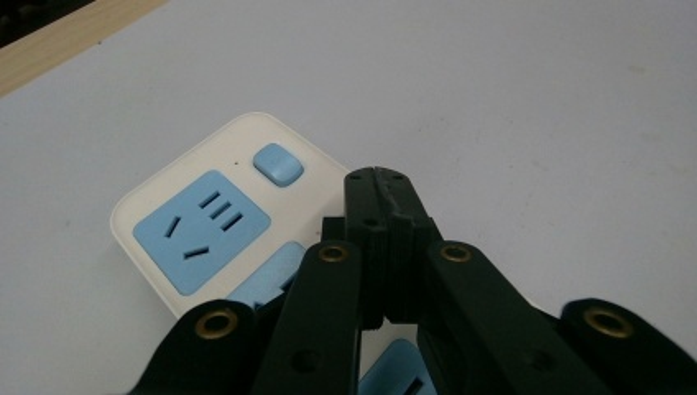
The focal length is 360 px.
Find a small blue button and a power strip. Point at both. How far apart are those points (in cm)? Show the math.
Small blue button: pixel (278, 165), depth ≈ 12.4 cm
Power strip: pixel (176, 223), depth ≈ 11.6 cm
Offset in the image plane ≈ 3.7 cm
Depth offset = 12.4 − 11.6 = 0.8 cm
Straight-line distance = √(offset in the image plane² + depth offset²) = √(3.7² + 0.8²) = 3.8 cm
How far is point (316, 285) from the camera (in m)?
0.06
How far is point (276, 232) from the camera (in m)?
0.11
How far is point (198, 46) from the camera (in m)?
0.21
